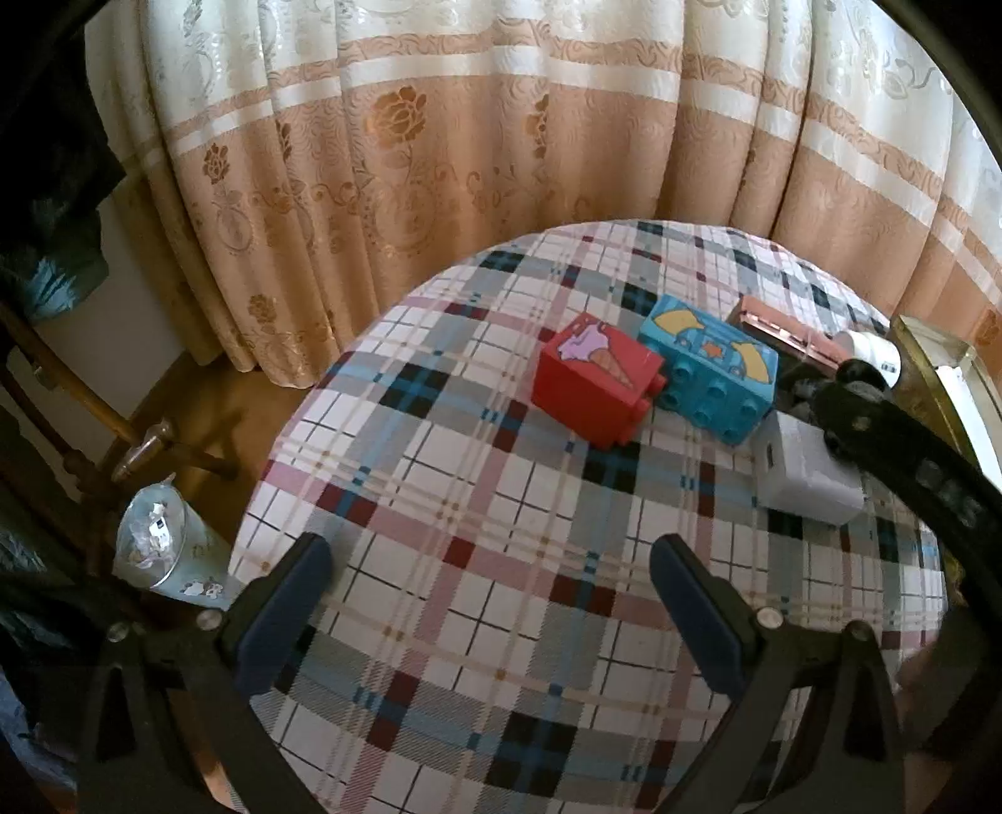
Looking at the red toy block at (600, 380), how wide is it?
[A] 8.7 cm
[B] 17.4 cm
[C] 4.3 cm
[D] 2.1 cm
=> [C] 4.3 cm
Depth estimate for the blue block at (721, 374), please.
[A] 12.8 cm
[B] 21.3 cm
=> [A] 12.8 cm
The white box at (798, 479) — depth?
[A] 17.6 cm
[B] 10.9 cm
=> [B] 10.9 cm
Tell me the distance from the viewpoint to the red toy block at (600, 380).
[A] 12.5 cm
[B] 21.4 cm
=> [A] 12.5 cm
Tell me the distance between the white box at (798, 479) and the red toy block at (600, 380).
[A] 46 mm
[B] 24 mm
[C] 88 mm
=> [C] 88 mm
